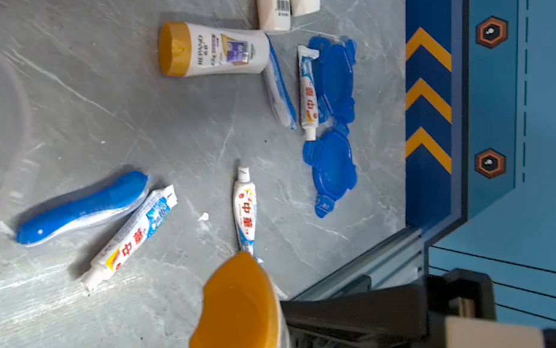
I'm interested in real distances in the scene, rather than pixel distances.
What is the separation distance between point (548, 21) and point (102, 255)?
69.4 cm

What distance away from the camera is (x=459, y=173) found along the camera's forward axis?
772 millimetres

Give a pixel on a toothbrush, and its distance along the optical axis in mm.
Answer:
[80, 208], 272 mm

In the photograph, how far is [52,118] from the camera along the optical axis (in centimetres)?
26.0

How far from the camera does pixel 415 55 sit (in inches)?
30.39

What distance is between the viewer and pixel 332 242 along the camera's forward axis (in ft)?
1.895

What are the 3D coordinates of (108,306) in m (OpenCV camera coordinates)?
(-0.138, 0.100, 0.310)

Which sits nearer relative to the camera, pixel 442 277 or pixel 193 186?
pixel 442 277

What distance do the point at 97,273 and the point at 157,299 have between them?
79mm

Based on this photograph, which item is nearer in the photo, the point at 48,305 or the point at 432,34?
the point at 48,305

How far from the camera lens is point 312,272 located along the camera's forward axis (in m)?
0.543

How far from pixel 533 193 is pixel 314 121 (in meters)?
0.427

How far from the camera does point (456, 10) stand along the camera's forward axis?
2.375 feet

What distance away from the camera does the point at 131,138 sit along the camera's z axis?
1.026ft

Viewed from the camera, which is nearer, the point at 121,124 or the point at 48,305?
the point at 48,305

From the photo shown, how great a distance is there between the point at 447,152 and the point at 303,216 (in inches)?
14.91

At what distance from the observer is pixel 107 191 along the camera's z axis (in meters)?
0.290

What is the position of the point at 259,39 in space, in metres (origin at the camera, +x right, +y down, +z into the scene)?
(-0.021, -0.123, 0.388)
